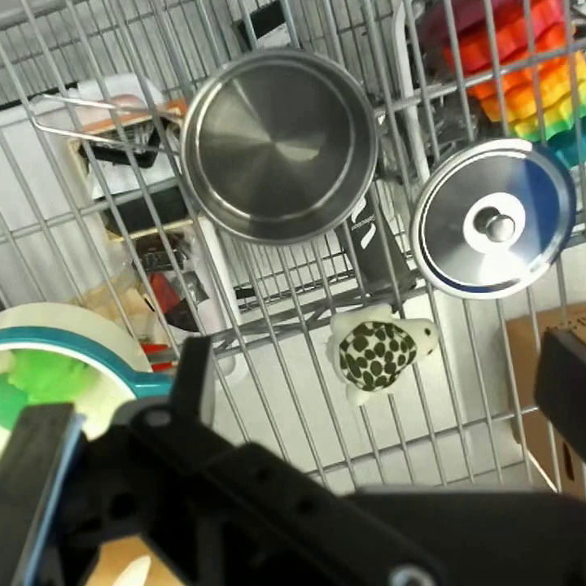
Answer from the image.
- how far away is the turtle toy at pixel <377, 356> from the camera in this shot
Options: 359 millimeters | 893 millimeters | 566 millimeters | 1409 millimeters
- 359 millimeters
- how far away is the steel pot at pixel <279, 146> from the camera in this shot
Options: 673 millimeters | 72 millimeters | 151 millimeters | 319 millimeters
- 319 millimeters
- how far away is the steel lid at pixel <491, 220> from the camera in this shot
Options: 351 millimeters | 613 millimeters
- 351 millimeters
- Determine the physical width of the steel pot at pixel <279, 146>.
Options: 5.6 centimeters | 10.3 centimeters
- 10.3 centimeters
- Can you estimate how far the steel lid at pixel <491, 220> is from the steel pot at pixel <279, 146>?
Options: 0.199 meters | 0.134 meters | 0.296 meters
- 0.134 meters
